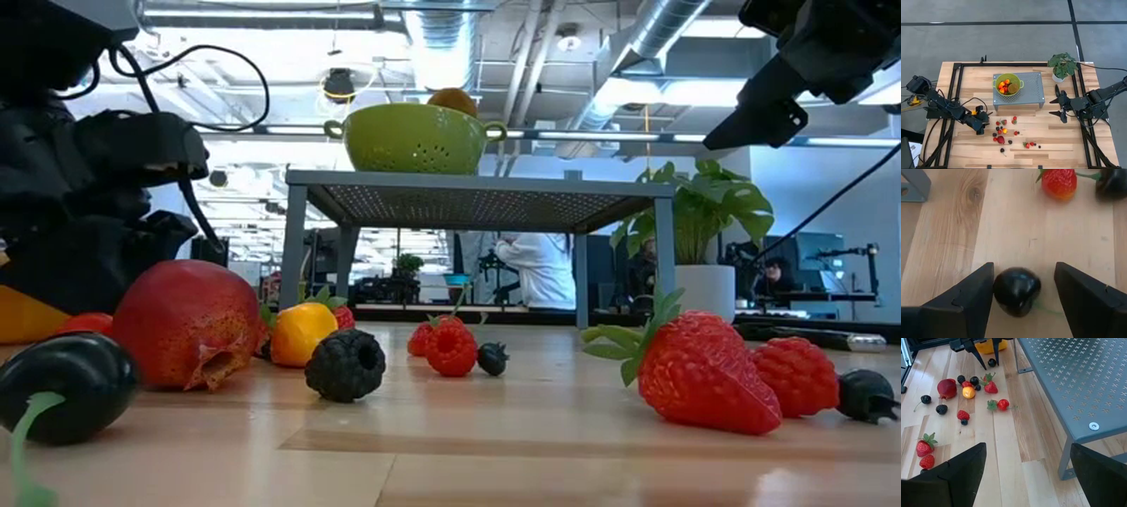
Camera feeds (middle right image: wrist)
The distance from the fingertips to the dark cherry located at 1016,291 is 0.02 m.
